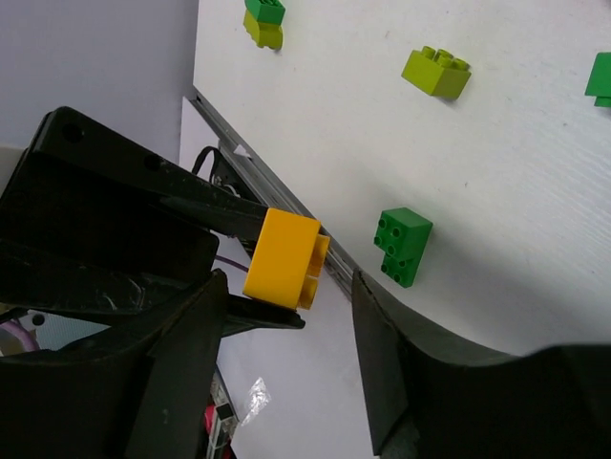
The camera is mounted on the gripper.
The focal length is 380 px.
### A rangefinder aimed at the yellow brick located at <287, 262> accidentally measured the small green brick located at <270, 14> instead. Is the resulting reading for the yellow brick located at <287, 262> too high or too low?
too high

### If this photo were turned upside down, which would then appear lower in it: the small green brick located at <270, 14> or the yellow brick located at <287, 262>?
the small green brick

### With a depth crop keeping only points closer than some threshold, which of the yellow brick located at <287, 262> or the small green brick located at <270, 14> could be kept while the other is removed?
the yellow brick

